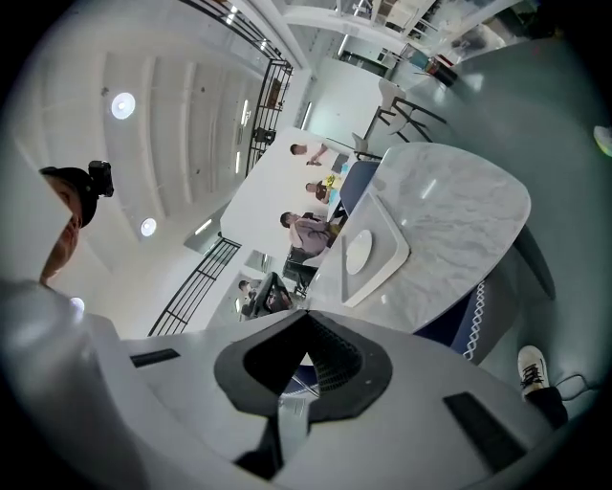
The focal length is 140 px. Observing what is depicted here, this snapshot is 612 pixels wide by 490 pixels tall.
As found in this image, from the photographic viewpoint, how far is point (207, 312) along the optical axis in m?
3.129

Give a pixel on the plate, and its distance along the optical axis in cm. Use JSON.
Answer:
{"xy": [360, 252], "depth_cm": 45.7}

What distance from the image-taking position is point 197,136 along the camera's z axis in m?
3.780

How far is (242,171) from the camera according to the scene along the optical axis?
6.133m

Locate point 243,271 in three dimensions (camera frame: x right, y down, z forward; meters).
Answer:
(-1.977, 0.912, 4.216)

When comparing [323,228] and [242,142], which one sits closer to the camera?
[323,228]

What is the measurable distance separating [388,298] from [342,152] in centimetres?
288.0

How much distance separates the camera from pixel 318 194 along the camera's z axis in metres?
2.978

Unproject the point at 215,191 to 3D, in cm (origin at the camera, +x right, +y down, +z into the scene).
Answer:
(-421.4, -229.9, 581.8)

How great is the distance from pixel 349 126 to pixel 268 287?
5318 mm

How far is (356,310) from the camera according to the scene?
36.9cm

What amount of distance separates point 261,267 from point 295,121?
16.730ft

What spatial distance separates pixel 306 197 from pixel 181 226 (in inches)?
189.59

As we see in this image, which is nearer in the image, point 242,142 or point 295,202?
point 295,202

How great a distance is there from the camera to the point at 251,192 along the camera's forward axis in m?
3.434

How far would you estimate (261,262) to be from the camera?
17.637 feet

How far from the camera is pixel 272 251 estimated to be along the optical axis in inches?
175.20

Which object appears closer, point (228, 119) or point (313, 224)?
point (313, 224)
